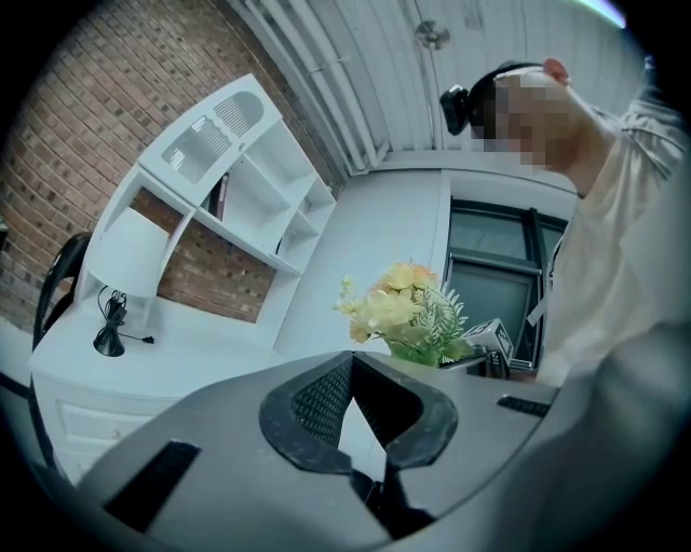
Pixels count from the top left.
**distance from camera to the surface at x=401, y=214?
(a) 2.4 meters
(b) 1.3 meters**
b

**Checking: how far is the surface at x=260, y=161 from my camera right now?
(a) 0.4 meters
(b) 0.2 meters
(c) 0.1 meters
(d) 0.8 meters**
d

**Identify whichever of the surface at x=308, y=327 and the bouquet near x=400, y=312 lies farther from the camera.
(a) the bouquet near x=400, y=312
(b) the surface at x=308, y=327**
b

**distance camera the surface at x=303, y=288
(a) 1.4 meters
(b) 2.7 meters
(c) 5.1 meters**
a

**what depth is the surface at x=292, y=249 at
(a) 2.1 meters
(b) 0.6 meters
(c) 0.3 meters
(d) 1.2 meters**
d

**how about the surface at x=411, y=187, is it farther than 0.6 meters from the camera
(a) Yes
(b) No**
a

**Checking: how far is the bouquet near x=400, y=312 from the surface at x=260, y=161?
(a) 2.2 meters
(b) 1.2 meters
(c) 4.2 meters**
b

